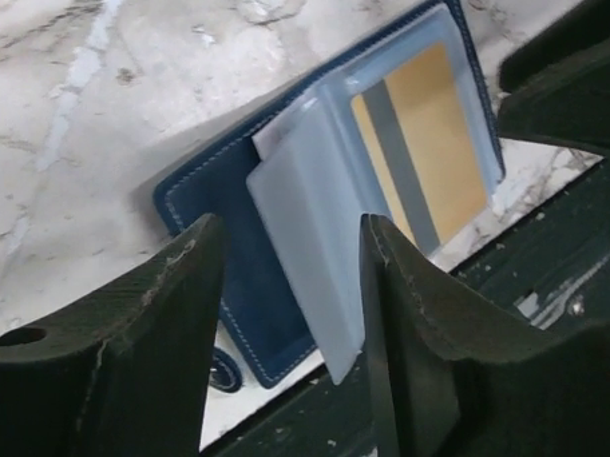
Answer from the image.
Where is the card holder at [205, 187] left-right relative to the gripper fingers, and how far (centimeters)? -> The left/right displacement of the card holder at [205, 187] relative to the tool tip is 3.3 cm left.
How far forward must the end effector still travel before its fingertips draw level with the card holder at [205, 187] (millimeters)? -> For the fingertips to be even with the card holder at [205, 187], the arm must advance 39 mm.
